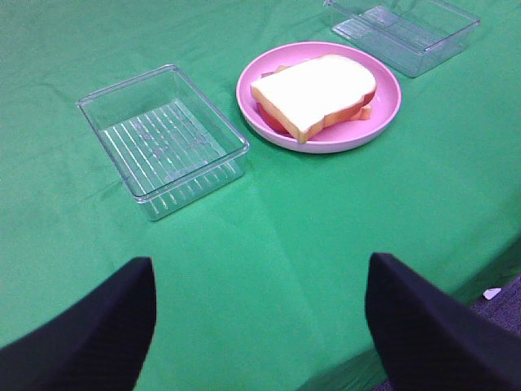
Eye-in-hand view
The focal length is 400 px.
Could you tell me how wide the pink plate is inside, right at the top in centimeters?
18.8

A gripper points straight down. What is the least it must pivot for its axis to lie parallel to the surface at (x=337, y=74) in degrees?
87

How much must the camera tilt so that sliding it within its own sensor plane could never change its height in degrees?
38

